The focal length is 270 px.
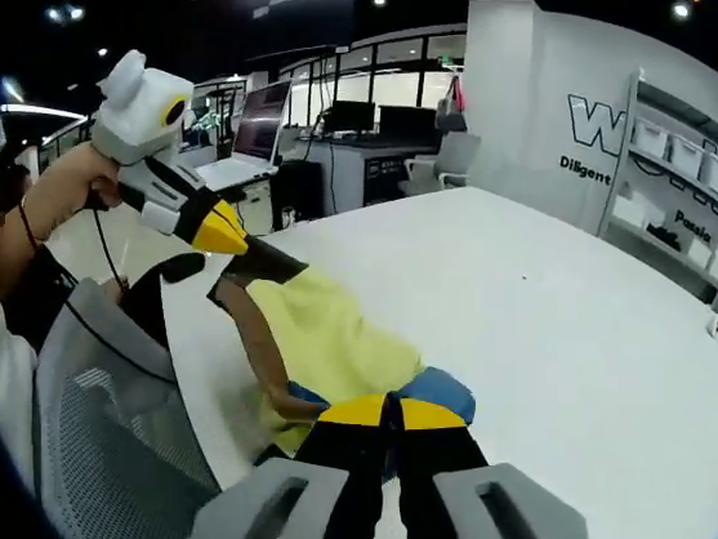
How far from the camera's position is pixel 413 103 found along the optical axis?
10.833ft

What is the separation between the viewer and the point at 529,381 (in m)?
0.278

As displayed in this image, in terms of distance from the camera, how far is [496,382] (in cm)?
28.3

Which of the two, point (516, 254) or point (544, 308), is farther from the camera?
point (516, 254)

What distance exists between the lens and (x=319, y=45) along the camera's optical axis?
18.45 inches

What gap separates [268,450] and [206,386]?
4.67 inches

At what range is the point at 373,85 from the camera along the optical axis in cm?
367.6

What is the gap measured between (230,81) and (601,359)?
6521 mm

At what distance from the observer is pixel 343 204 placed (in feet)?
8.064

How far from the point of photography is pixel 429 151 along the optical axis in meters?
2.439

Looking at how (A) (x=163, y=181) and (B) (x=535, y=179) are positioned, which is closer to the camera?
(A) (x=163, y=181)

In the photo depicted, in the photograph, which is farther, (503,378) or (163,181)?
(503,378)

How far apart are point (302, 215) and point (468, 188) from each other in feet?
6.409

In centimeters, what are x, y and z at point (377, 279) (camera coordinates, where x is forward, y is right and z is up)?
(47.3, 3.1, -1.7)

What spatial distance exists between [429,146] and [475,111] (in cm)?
59.5

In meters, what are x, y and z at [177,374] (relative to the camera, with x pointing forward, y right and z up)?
(0.279, -0.243, -0.134)

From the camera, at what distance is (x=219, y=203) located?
0.705 ft

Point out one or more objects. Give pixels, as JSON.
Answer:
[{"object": "garment", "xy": [333, 343]}]
